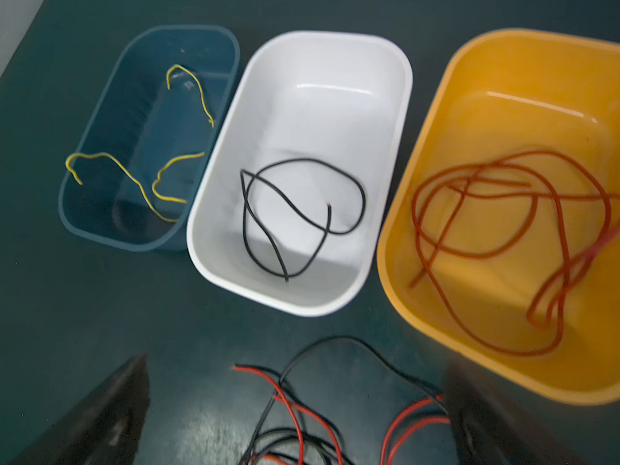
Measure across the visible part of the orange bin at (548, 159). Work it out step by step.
True size: about 24.8 cm
Endpoints: (502, 376), (574, 37)
Size in the image = sqrt((574 - 502)^2 + (376 - 37)^2) = 347 px
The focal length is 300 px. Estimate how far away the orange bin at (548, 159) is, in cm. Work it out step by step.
Depth = focal length * true size / size in the image = 300 * 24.8 / 347 = 21.4 cm
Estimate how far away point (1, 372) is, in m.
0.34
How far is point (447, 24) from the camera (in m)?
0.34
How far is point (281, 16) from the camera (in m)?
0.41
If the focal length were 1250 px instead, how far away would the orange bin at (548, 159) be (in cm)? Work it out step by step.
Depth = focal length * true size / size in the image = 1250 * 24.8 / 347 = 89.3 cm
